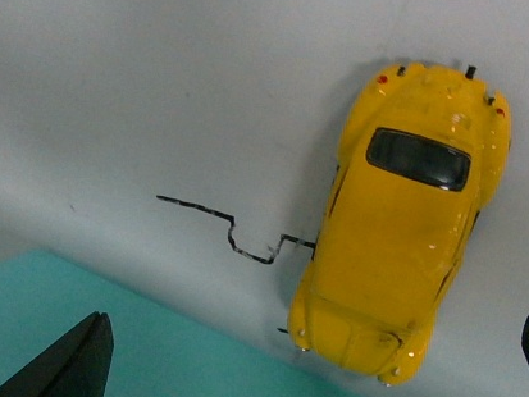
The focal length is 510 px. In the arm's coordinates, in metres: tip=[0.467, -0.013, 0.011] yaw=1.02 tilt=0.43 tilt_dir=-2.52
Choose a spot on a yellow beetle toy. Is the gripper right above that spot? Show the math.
Yellow beetle toy: at (405, 227)
Where the gripper would land: (356, 239)
Error right in the image ≈ 0.013 m
Error up in the image ≈ 0.006 m
Image right, in the arm's axes = (cos(yaw), sin(yaw)) = (cos(1.02), sin(1.02)) = (0.523, 0.852)
Image up, in the arm's axes = (-sin(yaw), cos(yaw)) = (-0.852, 0.523)
Move = error right · image right + error up · image up = 0.013 · (0.523, 0.852) + 0.006 · (-0.852, 0.523) = (0.002, 0.014) m
Goal = tip + move = (0.467, -0.013) + (0.002, 0.014) = (0.469, 0.001) m
Distance to move = √(0.002² + 0.014²) = 0.014 m
Lined up (within 0.02 m)? 0.014 < 0.02, so yes
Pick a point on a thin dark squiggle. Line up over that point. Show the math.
Thin dark squiggle: at (227, 229)
Where the gripper would land: (356, 239)
Error right in the image ≈ -0.055 m
Error up in the image ≈ -0.020 m
Image right, in the arm's axes = (cos(yaw), sin(yaw)) = (cos(1.02), sin(1.02)) = (0.523, 0.852)
Image up, in the arm's axes = (-sin(yaw), cos(yaw)) = (-0.852, 0.523)
Move = error right · image right + error up · image up = -0.055 · (0.523, 0.852) + (-0.020) · (-0.852, 0.523) = (-0.012, -0.057) m
Goal = tip + move = (0.467, -0.013) + (-0.012, -0.057) = (0.455, -0.070) m
Distance to move = √((-0.012)² + (-0.057)²) = 0.058 m
Lined up before moving (within 0.02 m)? 0.058 ≥ 0.02, so no
